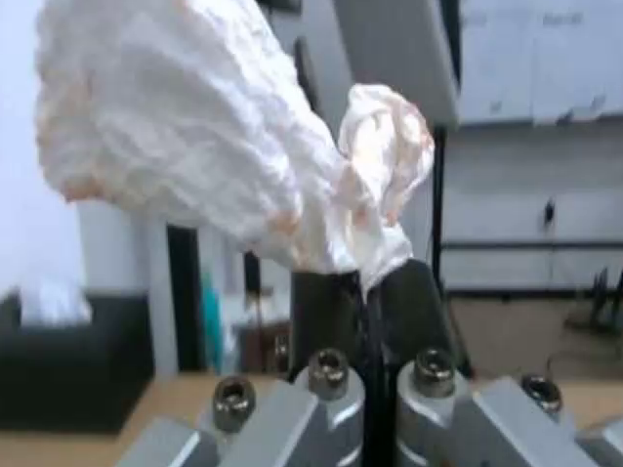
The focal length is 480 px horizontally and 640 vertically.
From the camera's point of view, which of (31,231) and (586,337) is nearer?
(31,231)

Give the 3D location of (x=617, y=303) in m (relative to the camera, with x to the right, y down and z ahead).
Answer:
(1.785, 0.306, 2.773)

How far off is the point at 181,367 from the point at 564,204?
2.65m

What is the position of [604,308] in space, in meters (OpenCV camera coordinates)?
(1.708, 0.327, 2.769)

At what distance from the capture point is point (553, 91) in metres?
2.61

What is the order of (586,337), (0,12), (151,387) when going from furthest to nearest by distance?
(586,337) > (151,387) > (0,12)

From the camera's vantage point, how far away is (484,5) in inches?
100.77

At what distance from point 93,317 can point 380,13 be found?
3.703 ft

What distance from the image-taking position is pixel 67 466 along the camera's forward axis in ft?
1.78

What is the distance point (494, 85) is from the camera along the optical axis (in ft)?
8.62

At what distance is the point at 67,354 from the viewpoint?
0.56 m

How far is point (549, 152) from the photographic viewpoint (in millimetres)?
2754

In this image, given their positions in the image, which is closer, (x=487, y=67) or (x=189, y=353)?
(x=189, y=353)

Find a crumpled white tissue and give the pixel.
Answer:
(191, 92)

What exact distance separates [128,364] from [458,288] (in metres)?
2.57

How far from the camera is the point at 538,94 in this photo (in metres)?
2.62

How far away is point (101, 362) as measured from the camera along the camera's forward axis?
1.840ft

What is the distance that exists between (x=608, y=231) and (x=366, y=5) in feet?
7.03
